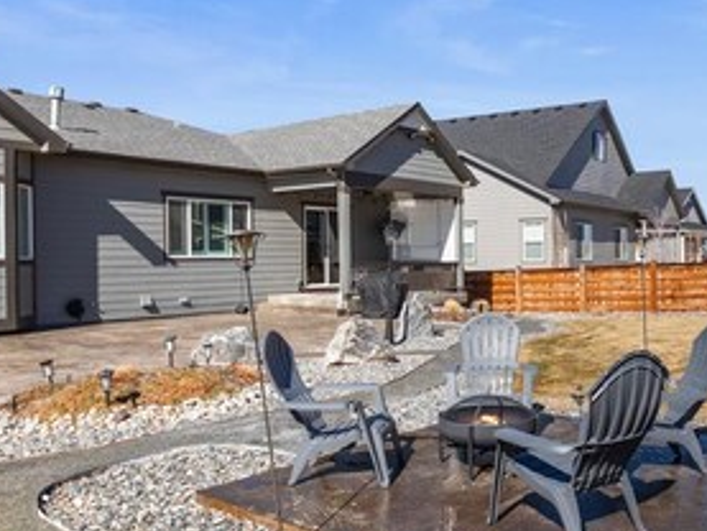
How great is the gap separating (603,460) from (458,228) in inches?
670

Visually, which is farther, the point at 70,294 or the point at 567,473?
the point at 70,294

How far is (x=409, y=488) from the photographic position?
18.2ft

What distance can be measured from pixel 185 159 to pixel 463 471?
13.4m

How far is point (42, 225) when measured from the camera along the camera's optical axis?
16168 mm

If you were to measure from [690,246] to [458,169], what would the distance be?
53.0ft

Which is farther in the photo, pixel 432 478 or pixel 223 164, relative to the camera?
pixel 223 164

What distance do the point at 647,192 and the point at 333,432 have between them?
26181mm

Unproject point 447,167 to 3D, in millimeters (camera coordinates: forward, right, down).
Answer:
(20859, 2694, -2720)

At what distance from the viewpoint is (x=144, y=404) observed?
899 cm

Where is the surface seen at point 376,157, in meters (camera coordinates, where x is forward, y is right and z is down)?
(18.63, 0.67, -2.64)

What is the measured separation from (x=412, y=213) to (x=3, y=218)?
36.7 ft

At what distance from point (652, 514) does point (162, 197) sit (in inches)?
580

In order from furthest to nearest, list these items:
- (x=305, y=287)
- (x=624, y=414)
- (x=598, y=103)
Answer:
(x=598, y=103)
(x=305, y=287)
(x=624, y=414)

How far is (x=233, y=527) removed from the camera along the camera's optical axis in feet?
17.2

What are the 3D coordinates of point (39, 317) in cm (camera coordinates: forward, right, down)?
(1621, -586, 99)

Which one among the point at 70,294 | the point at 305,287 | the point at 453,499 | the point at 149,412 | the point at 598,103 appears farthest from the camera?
the point at 598,103

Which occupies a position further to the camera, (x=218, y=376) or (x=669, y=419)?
(x=218, y=376)

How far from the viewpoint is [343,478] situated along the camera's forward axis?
5.91 m

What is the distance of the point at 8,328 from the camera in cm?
1518

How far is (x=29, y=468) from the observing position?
23.0 feet

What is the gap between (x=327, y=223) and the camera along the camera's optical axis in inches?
830

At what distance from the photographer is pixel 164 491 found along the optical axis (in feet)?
20.2
